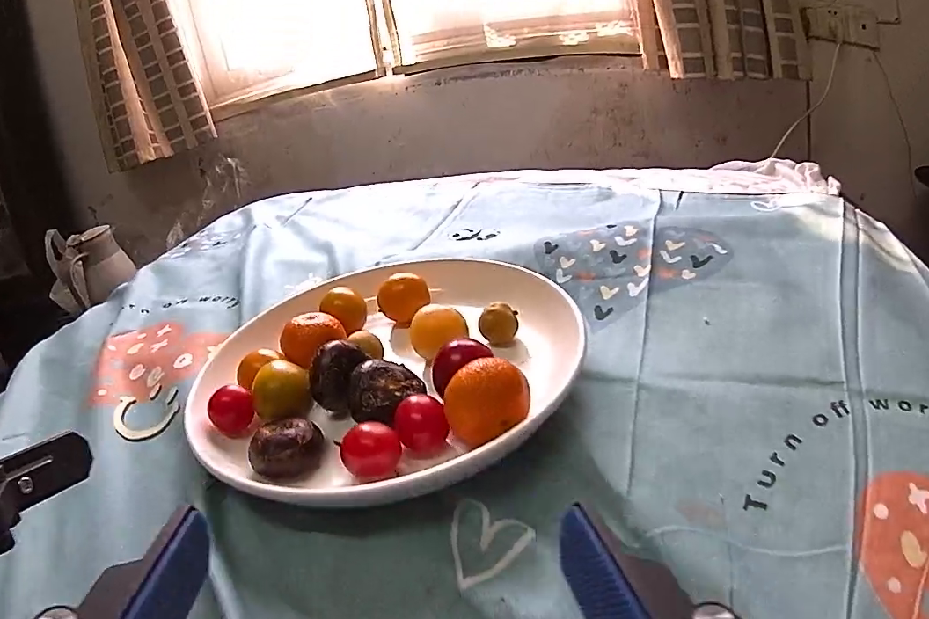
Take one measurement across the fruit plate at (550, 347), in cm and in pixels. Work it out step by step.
True size ≈ 24.4 cm
Opposite edges: (187, 435), (585, 333)
Apparent size = √((585 − 187)² + (435 − 333)²) = 411 px
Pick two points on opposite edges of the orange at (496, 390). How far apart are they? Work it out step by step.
True size ≈ 4.4 cm
Opposite edges: (448, 421), (523, 374)
Apparent size = √((523 − 448)² + (421 − 374)²) = 89 px
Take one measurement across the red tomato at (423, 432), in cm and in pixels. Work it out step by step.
True size ≈ 3.2 cm
Opposite edges: (411, 395), (430, 453)
Apparent size = √((430 − 411)² + (453 − 395)²) = 61 px
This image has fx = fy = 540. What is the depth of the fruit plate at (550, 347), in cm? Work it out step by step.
Depth = focal length × true size / apparent size = 540 × 24.4 / 411 = 32.1 cm
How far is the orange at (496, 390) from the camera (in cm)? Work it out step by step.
Depth = focal length × true size / apparent size = 540 × 4.4 / 89 = 26.7 cm
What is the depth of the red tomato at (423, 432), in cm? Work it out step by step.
Depth = focal length × true size / apparent size = 540 × 3.2 / 61 = 28.3 cm
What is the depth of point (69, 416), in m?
0.404
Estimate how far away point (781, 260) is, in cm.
34.5
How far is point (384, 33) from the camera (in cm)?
98.8
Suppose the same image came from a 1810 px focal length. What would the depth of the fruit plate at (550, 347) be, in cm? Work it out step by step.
Depth = focal length × true size / apparent size = 1810 × 24.4 / 411 = 107.5 cm
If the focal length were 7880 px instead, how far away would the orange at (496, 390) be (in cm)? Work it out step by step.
Depth = focal length × true size / apparent size = 7880 × 4.4 / 89 = 389.6 cm
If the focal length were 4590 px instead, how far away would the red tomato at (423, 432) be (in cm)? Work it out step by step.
Depth = focal length × true size / apparent size = 4590 × 3.2 / 61 = 240.8 cm
